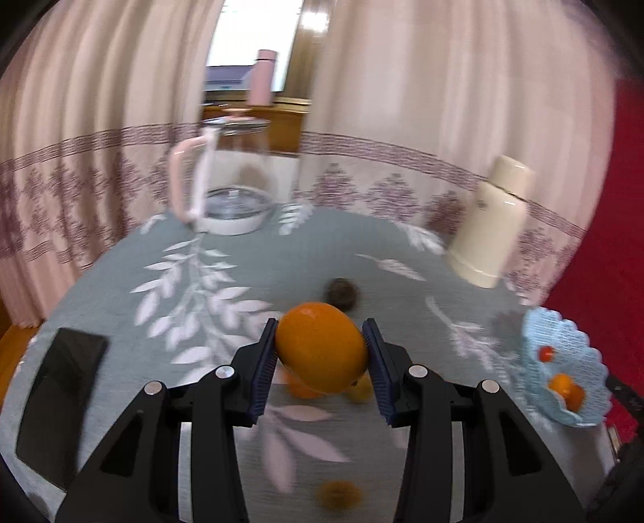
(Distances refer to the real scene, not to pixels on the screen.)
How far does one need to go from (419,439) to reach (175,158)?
37.2cm

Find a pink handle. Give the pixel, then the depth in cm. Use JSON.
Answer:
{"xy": [177, 178], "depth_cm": 29.3}

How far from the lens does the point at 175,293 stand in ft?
0.822

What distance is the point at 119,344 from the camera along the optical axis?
0.567ft

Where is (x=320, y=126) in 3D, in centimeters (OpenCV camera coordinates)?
(0.3, -28.8, 46.7)

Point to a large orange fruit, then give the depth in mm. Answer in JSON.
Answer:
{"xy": [322, 348], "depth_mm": 93}

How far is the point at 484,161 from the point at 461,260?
34.9cm

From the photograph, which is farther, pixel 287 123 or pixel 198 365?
pixel 287 123

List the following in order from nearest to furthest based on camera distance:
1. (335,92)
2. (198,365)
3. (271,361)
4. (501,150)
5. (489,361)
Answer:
1. (271,361)
2. (198,365)
3. (489,361)
4. (335,92)
5. (501,150)

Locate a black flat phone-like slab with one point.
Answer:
[60, 398]

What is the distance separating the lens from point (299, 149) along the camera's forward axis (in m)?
0.555

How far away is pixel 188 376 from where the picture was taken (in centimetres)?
17.6

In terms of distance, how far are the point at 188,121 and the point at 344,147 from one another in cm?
38.8

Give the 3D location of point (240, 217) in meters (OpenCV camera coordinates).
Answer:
(-0.130, -0.075, 0.388)

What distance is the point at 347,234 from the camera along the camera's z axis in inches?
18.00

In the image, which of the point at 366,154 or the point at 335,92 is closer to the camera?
the point at 335,92

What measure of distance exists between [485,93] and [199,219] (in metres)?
0.738

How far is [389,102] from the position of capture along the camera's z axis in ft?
1.547

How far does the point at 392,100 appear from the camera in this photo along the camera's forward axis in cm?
46.9

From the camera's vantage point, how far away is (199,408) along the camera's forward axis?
0.056 meters
